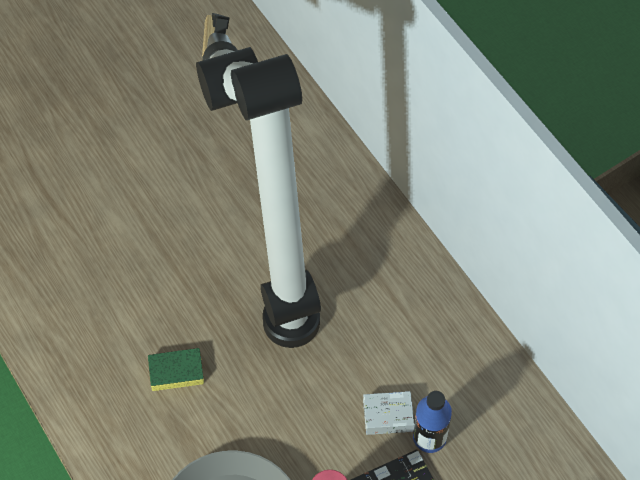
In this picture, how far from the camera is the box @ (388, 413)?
2.48 m.
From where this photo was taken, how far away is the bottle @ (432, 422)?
Maybe 2.38 m.
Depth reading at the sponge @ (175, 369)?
Looks like 2.53 m.
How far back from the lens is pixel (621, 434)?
Somewhere near 2.38 m.
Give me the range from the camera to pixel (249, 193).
2.75 m from the camera.
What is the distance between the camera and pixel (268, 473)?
Its depth is about 2.43 m.
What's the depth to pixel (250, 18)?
About 2.98 m from the camera.
